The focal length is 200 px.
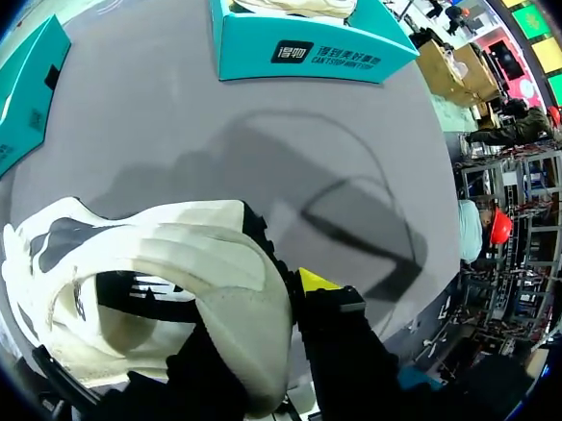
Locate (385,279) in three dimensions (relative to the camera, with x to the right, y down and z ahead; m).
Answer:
(0.215, 0.146, 0.368)

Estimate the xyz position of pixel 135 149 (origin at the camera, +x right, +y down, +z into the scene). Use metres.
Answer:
(-0.223, -0.089, 0.243)

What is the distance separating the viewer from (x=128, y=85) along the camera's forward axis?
23.0 centimetres

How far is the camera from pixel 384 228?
36.7 centimetres

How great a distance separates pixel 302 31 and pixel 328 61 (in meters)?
0.099

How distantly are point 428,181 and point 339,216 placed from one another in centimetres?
30.2

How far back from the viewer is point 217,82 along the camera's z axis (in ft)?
0.912

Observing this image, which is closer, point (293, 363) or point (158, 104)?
point (158, 104)

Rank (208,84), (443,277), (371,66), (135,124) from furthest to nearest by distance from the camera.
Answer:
(443,277)
(371,66)
(208,84)
(135,124)

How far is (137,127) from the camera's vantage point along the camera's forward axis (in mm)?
242

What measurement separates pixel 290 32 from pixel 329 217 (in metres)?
0.290

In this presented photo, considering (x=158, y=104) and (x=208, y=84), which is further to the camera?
(x=208, y=84)

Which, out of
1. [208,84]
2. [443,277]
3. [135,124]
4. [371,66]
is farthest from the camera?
[443,277]

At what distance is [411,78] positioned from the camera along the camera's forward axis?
1.400ft

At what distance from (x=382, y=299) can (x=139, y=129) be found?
553mm

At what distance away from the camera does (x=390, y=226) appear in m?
0.372

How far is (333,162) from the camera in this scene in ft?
1.098

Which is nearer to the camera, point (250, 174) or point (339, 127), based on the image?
point (250, 174)

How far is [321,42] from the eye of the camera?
0.726 ft

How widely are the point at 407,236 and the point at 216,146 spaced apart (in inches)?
16.59

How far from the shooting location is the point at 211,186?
0.279m

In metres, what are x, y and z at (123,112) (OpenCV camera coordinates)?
(-0.261, -0.155, 0.232)

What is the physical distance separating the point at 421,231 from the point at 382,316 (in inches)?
8.72
